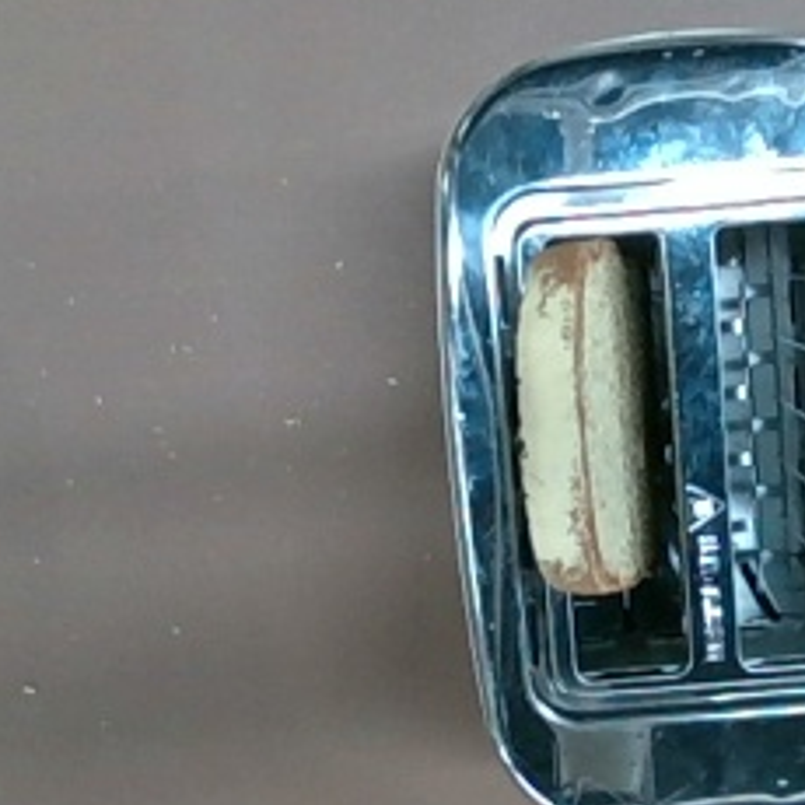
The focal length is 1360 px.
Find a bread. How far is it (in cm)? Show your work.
Location: (582, 327)
Opposite edges: (577, 243), (593, 592)
Size in pixels = sqrt((593 - 577)^2 + (592 - 243)^2) = 349 px
Physical size: about 10.3 cm
Distance = focal length * physical size / size in pixels = 1360 * 10.3 / 349 = 40.1 cm
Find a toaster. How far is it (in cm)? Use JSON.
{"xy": [761, 687], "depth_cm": 42.7}
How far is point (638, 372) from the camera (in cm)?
41.1
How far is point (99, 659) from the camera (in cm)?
61.6
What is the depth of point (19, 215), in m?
0.588
